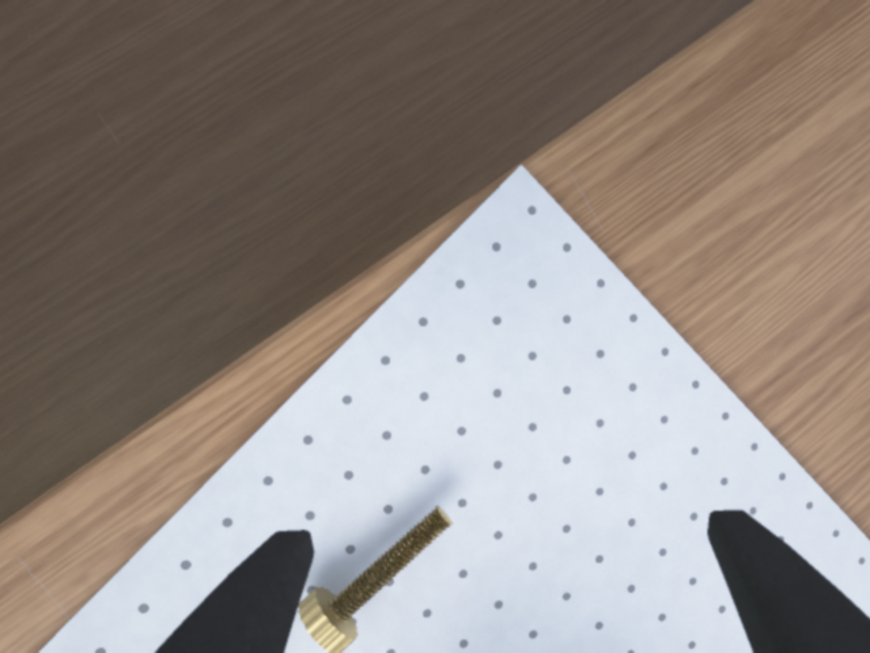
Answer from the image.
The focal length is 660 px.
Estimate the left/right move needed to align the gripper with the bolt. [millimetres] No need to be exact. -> About 50mm left, I think.
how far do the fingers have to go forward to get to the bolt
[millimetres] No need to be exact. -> Something like 34mm.
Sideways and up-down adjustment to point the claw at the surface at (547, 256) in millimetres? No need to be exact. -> 14mm right and 32mm up, roughly.
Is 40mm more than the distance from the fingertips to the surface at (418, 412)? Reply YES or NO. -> NO.
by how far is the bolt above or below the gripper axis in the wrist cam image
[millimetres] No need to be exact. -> Offset is 57mm down.
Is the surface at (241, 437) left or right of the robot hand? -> I'm going with left.
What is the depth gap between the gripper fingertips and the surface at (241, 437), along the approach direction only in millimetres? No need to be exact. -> 59mm ahead.
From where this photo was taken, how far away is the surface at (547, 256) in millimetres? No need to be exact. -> Close to 214mm.
